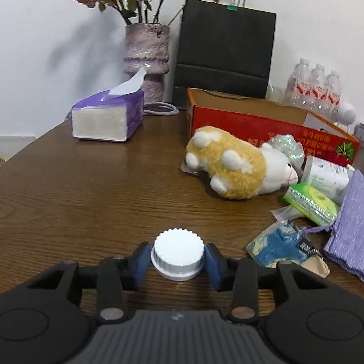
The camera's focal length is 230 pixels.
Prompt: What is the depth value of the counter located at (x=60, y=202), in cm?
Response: approximately 21.0 centimetres

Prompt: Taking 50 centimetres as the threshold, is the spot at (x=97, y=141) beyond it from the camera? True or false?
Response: false

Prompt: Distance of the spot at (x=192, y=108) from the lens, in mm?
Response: approximately 319 millimetres

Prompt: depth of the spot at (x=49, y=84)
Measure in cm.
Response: approximately 67.4 centimetres

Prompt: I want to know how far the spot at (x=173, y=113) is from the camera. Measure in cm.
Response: approximately 52.7 centimetres

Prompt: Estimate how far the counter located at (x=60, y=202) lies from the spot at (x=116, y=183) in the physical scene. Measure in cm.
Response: approximately 6.8 centimetres

